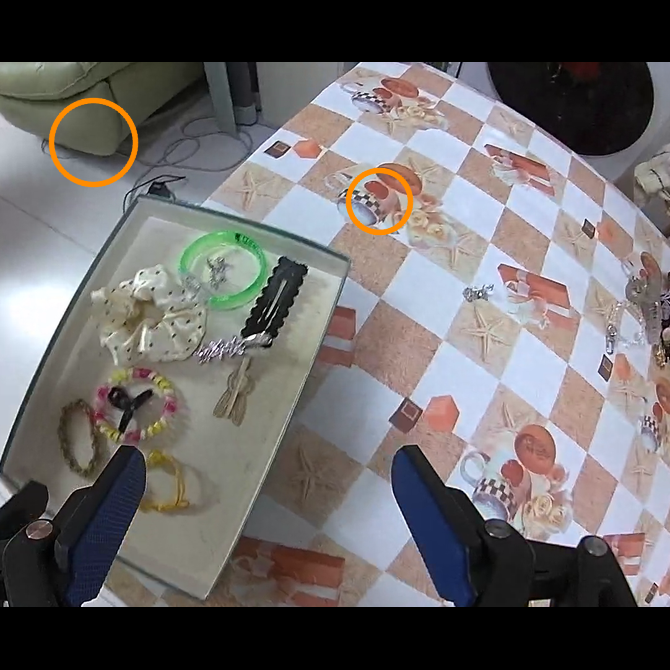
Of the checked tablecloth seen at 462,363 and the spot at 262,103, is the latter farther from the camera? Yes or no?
Yes
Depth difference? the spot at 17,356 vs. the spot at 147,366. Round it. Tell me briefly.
0.52 metres farther.
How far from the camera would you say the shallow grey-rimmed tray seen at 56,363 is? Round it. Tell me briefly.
Looks like 0.27 metres.
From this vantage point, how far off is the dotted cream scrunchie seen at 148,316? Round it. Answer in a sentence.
The dotted cream scrunchie seen at 148,316 sits about 0.29 metres away.
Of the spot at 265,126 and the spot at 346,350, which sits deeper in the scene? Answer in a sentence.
The more distant is the spot at 265,126.
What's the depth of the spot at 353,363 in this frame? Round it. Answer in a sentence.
It's roughly 0.32 metres from the lens.
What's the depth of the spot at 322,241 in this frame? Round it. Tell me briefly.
Close to 0.35 metres.
